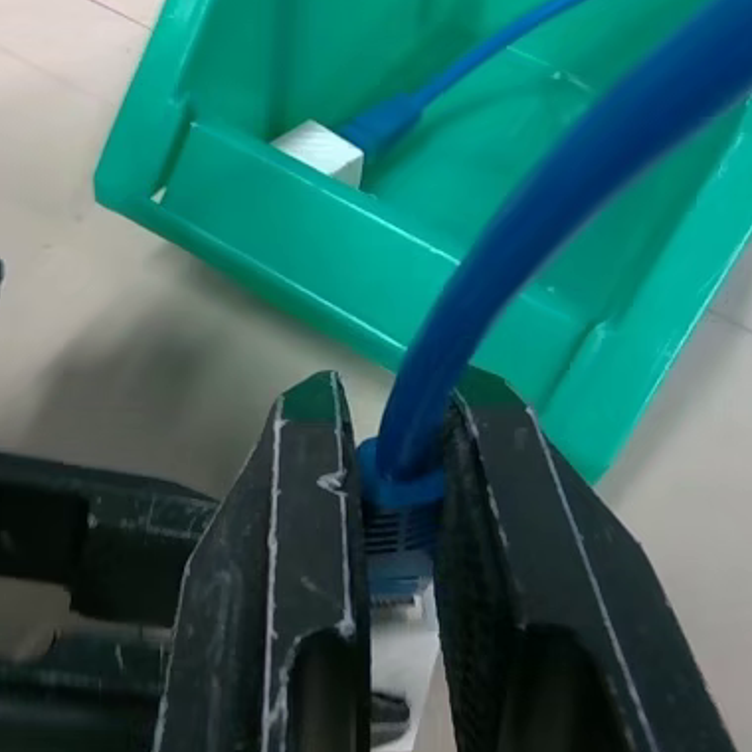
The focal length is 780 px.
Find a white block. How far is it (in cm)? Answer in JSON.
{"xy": [321, 147], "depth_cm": 18.3}
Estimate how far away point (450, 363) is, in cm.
7.0
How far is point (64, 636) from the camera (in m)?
0.106
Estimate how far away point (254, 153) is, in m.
0.153
